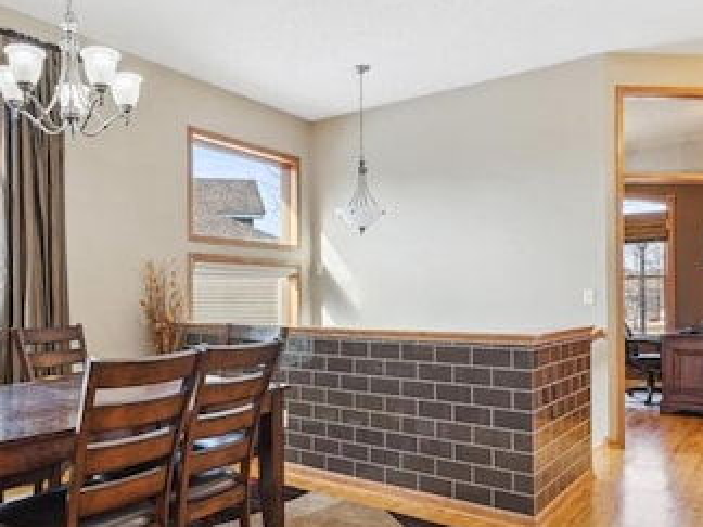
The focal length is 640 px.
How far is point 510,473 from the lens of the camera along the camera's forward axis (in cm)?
326

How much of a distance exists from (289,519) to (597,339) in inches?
107

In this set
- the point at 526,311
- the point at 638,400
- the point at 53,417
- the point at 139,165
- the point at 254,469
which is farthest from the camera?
the point at 638,400

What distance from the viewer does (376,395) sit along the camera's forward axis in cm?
365

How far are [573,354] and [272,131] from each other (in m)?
3.50

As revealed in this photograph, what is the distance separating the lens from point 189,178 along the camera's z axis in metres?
5.01

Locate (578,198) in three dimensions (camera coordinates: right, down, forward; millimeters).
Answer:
(1641, -471, 5202)

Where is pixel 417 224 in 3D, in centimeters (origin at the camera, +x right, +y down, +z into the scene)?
(55, -34, 598)

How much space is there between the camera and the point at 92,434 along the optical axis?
1.63 meters

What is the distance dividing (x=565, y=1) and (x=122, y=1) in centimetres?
264

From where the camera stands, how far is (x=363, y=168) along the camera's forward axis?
5805 mm

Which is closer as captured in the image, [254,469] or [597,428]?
[254,469]

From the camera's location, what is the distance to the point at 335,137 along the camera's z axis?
6.50 m

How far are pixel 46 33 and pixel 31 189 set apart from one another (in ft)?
3.60

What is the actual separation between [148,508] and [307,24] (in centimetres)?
334

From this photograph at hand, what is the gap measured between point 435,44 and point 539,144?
4.04ft

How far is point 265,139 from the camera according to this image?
6.00 m

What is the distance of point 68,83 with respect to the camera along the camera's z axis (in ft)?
8.23

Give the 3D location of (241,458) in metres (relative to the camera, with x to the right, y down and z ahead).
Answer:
(-0.41, 0.72, 2.29)

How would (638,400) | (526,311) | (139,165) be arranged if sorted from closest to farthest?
(139,165)
(526,311)
(638,400)

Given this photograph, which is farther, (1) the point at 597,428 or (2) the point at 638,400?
(2) the point at 638,400

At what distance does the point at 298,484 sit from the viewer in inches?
146

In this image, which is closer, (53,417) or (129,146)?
(53,417)
